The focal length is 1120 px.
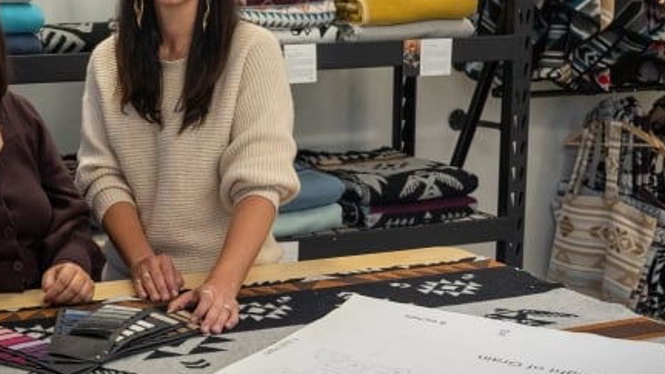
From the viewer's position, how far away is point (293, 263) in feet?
4.88

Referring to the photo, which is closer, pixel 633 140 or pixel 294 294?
pixel 294 294

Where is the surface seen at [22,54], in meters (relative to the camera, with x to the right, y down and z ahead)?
(-0.57, -0.24, 2.03)

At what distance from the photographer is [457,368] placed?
1.03 meters

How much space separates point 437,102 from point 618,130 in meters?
0.52

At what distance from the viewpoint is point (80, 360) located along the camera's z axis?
3.52ft

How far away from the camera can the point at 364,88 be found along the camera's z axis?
3.01m

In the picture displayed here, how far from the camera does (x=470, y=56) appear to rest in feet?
8.09

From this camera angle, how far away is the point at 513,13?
251cm

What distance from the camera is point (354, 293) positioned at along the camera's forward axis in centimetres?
132

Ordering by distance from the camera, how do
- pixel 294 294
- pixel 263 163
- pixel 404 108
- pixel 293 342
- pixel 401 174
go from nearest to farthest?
pixel 293 342 → pixel 294 294 → pixel 263 163 → pixel 401 174 → pixel 404 108

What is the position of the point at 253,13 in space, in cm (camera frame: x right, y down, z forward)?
(-16, -36, 228)

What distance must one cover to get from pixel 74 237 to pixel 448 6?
118 cm

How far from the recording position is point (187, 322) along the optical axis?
1.21m

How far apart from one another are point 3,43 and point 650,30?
182cm

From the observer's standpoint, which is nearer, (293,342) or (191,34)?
(293,342)

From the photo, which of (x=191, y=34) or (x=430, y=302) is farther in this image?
(x=191, y=34)

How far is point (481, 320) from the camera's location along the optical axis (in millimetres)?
1177

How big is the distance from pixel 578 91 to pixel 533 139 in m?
0.23

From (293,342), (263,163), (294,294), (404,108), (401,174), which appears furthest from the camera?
(404,108)

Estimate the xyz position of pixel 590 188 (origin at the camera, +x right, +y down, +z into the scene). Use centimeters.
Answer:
(74, 0, 327)

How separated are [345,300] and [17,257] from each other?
51 centimetres

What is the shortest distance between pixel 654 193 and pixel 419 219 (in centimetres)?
99
